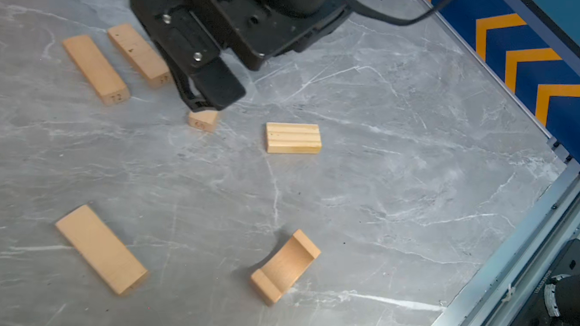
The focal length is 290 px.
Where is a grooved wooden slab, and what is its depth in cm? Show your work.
Location: (88, 57)
Endpoints: (74, 36), (120, 102)
Apparent size = sqrt((120 - 74)^2 + (102 - 36)^2) = 80 px
Physical size: about 7.9 cm
Distance from the camera = focal length * physical size / apparent size = 290 * 7.9 / 80 = 28.6 cm
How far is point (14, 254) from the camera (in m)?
0.226
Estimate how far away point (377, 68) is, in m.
0.426
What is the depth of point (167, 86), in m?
0.318
